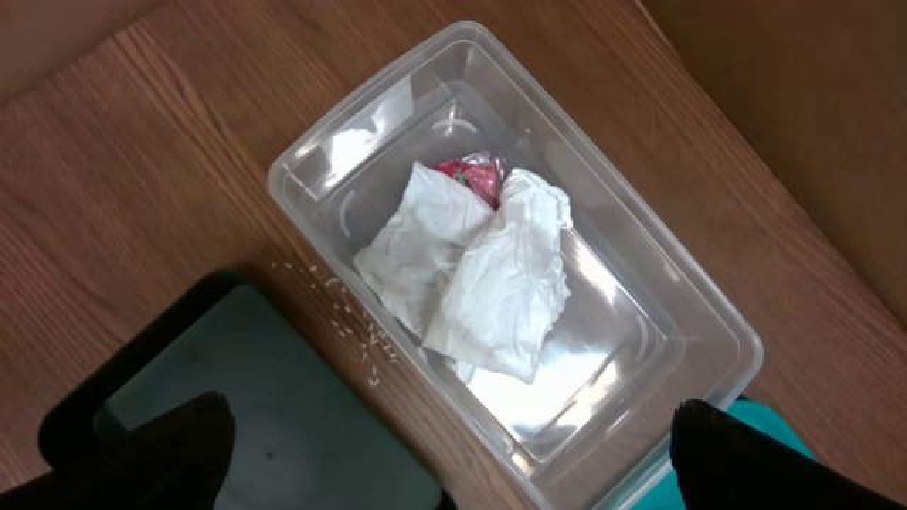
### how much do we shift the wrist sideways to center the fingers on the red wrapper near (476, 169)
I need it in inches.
My estimate is 0.7 inches right.

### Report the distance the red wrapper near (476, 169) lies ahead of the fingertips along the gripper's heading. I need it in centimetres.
Looks like 31.0 centimetres.

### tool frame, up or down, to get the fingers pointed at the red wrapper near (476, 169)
Move down.

